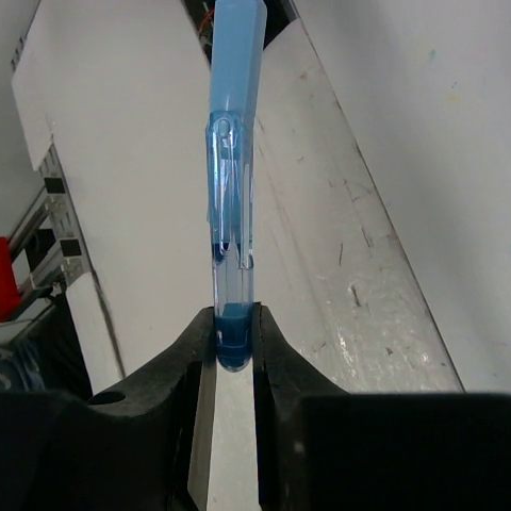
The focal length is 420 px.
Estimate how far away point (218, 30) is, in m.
0.119
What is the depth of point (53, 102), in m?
0.682
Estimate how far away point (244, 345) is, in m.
0.138
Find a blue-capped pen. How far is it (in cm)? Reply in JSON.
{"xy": [241, 18], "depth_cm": 11.9}
